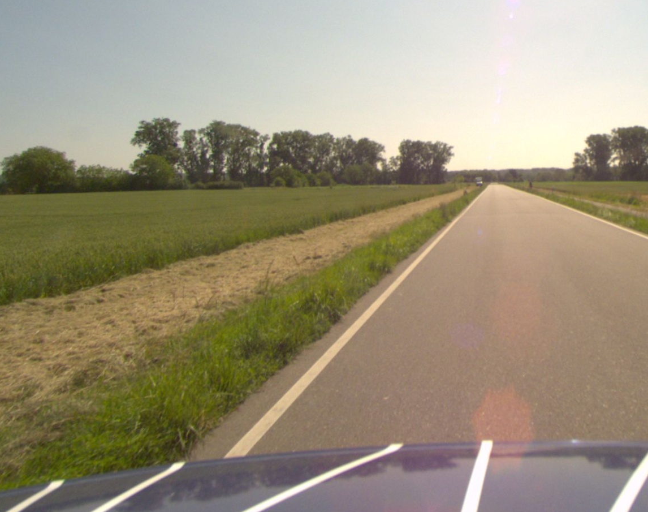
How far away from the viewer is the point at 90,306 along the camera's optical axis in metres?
11.2

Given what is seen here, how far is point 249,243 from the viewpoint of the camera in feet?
62.2

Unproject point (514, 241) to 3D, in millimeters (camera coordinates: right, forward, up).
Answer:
(4973, 12815, 274)

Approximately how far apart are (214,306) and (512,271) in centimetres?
526

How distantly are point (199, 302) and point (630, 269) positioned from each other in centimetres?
793

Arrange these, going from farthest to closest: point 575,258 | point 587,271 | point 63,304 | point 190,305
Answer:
point 63,304 → point 190,305 → point 575,258 → point 587,271

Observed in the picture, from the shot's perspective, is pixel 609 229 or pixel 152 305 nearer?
pixel 152 305

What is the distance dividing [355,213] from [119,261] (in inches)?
728

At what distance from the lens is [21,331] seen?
9979 millimetres

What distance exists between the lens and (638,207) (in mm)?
25722

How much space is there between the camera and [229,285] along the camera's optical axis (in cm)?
1221

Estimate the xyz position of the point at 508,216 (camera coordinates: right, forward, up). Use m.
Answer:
(7.99, 21.26, 1.57)

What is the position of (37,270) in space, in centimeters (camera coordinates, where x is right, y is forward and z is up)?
(-519, 1248, -15)

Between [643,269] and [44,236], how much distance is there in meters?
21.9

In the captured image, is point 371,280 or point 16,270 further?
point 16,270

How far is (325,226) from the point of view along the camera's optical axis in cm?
2619

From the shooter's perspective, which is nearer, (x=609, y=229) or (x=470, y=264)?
(x=470, y=264)

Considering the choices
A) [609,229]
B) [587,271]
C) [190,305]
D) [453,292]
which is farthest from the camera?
[609,229]

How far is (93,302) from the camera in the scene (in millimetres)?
11769

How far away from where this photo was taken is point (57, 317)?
10.7m

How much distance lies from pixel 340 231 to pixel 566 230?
439 inches

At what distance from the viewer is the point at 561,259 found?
31.4 feet

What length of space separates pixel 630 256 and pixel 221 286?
8.69 metres
